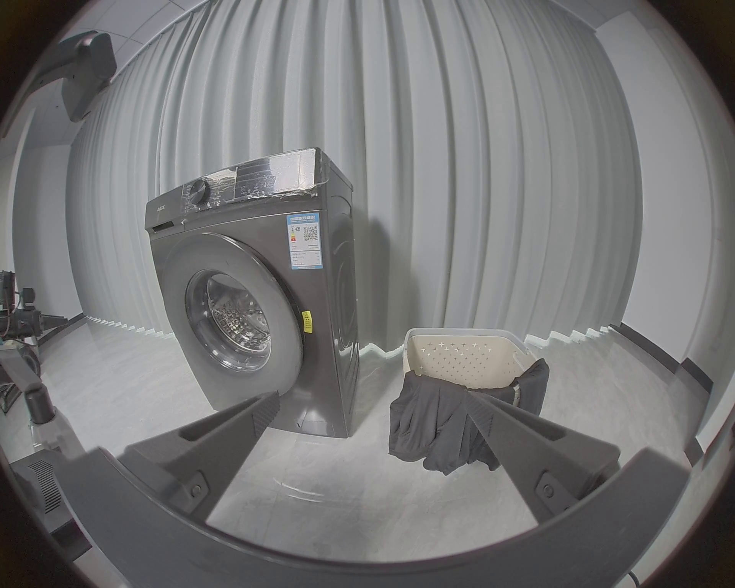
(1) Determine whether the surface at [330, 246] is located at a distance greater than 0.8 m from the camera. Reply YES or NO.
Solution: NO
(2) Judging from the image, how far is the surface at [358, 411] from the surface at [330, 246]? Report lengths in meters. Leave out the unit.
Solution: 0.653
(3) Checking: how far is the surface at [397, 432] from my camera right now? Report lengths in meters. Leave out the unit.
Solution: 0.448
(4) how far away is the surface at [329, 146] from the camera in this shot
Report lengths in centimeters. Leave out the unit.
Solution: 77.0
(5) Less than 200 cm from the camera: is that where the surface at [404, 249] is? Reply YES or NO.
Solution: YES
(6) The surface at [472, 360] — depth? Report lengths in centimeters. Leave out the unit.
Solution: 64.9
